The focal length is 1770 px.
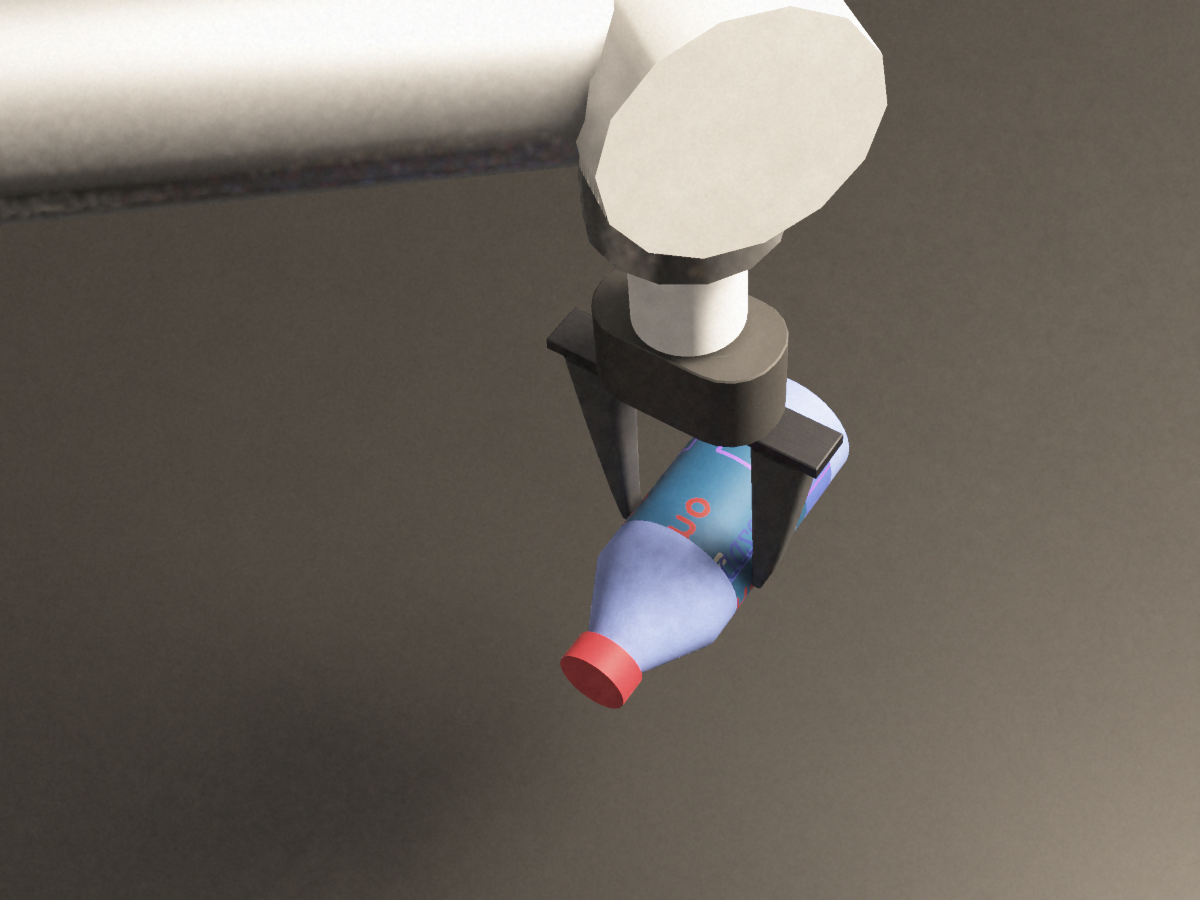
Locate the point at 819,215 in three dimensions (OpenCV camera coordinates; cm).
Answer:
(14.6, -15.5, 117.4)

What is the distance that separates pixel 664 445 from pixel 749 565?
34.7 cm

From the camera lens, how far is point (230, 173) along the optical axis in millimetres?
453

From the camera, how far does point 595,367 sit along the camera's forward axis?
65.4 centimetres

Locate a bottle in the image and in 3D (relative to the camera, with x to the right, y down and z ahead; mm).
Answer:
(679,563), at (31, 44, 688)

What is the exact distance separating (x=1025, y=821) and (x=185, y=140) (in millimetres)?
618

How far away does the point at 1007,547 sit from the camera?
1006 millimetres

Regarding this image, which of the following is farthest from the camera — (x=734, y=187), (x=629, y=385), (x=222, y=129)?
(x=629, y=385)

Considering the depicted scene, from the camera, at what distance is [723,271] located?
1.804ft

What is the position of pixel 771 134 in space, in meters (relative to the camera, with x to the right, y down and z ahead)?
(0.048, -0.087, 0.491)

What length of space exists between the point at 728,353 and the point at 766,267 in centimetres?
55.1

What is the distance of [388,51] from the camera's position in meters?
0.45

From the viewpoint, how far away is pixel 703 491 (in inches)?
27.81

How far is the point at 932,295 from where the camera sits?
3.706 ft

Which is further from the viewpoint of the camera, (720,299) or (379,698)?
(379,698)

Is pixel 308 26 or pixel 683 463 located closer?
pixel 308 26

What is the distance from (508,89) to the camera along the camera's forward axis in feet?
1.53

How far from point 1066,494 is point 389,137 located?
665 mm
